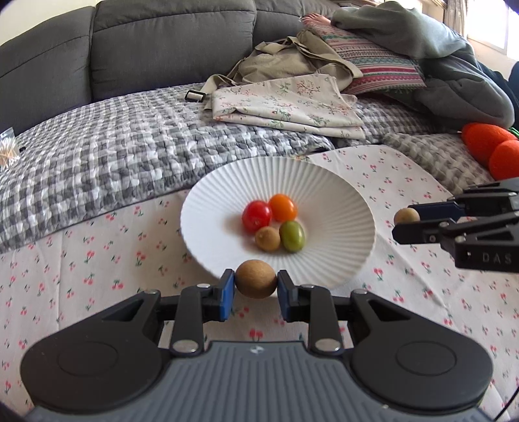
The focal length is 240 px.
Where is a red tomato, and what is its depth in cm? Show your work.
Pixel: (256, 216)
Opposite edges: (242, 222), (269, 208)
Span in pixels = √((269 - 242)² + (222 - 208)²) = 30 px
True span ≈ 3.4 cm
Depth = focal length × true span / span in pixels = 240 × 3.4 / 30 = 27.2 cm
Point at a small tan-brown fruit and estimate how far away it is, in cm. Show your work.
Pixel: (256, 281)
Opposite edges: (255, 259), (255, 298)
Span in pixels = 298 - 259 = 39 px
True span ≈ 2.3 cm
Depth = focal length × true span / span in pixels = 240 × 2.3 / 39 = 14.2 cm
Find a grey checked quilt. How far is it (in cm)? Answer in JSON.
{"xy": [107, 155], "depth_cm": 30.6}
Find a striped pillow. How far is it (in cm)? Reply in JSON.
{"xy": [384, 69], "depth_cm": 50.1}
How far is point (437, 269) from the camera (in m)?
0.240
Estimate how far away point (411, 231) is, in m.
0.156
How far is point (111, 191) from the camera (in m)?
0.294
